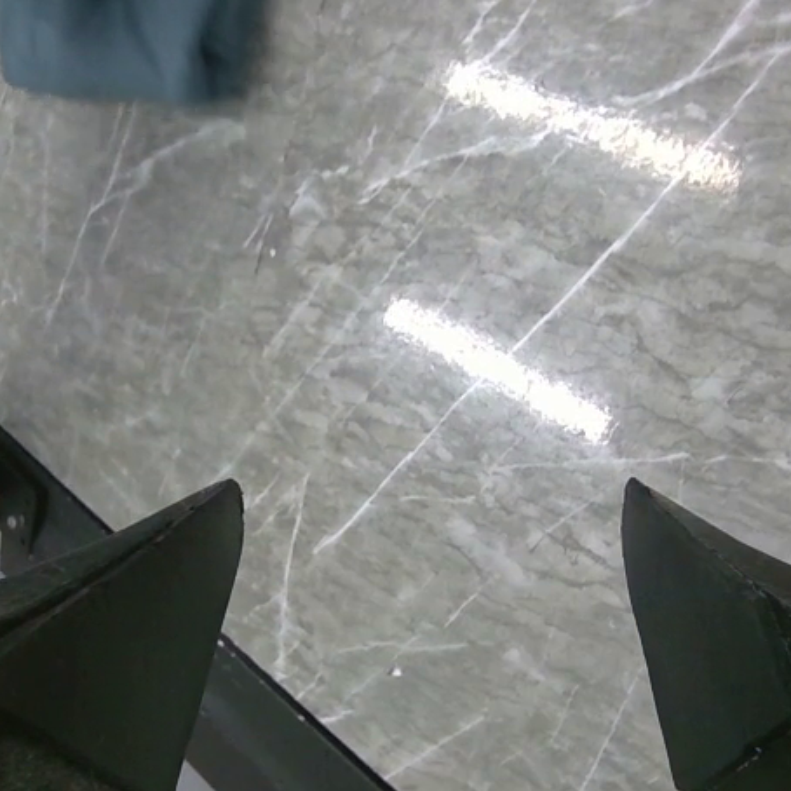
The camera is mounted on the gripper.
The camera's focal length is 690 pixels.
Query: Fingertips to the cloth at (122,51): how far? [cm] Format: JSON
Result: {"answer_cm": 36.2}
